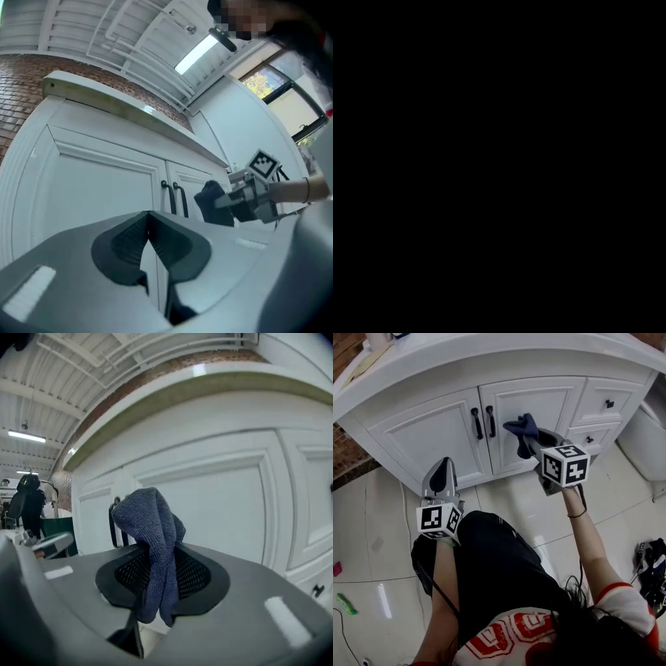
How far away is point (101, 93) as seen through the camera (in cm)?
15.0

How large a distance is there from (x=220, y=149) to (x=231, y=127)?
457mm

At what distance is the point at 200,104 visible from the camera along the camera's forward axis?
2.085 meters

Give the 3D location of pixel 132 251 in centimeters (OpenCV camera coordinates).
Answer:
(-2.9, 8.1, 7.1)

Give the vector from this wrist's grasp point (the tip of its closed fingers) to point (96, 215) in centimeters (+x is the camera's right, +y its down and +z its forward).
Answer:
(-9.2, 2.2, 0.3)

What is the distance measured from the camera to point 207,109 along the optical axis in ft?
6.399

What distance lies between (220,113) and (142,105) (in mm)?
2066

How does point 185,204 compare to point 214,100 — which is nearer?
point 185,204

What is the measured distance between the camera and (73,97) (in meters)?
0.129

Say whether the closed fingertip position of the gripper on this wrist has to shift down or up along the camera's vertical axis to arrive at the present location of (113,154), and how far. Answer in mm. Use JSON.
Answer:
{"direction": "up", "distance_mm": 75}

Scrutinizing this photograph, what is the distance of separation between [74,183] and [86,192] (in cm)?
2.3

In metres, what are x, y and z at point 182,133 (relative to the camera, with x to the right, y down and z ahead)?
(0.056, -0.111, 0.327)

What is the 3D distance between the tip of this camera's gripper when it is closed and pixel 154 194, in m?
0.094

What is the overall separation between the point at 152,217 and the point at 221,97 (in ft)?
8.154

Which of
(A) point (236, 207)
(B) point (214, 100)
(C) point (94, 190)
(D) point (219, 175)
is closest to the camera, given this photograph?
(C) point (94, 190)

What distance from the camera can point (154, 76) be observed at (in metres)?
1.529

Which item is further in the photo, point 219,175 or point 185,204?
point 219,175

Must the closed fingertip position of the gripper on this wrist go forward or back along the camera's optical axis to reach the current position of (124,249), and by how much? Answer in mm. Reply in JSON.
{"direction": "back", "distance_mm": 49}

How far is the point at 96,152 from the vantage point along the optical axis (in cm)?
14.5

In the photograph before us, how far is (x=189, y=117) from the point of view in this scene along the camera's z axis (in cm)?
230.9

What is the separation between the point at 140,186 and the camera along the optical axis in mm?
189

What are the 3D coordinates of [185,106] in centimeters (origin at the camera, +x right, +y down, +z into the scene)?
(48.0, -143.1, 217.4)

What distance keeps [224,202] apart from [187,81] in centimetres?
261.4

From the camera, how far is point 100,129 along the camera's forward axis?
165 millimetres

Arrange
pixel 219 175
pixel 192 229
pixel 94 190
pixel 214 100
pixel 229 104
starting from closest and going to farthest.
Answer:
pixel 192 229 < pixel 94 190 < pixel 219 175 < pixel 229 104 < pixel 214 100

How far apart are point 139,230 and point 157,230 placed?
18 millimetres

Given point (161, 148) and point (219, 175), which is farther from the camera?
point (219, 175)
